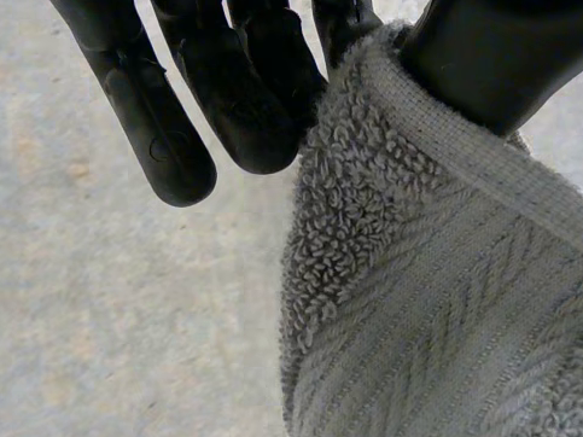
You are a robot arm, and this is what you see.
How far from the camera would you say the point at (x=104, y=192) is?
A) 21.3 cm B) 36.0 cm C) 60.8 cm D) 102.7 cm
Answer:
C) 60.8 cm
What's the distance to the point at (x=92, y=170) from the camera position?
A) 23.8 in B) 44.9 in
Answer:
A) 23.8 in
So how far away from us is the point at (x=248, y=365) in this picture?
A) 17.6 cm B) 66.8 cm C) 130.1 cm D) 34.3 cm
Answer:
B) 66.8 cm
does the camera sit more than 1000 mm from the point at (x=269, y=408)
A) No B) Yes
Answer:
A) No
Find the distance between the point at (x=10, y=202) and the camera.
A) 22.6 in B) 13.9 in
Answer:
A) 22.6 in
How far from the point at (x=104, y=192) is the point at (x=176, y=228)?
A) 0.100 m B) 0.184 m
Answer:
A) 0.100 m
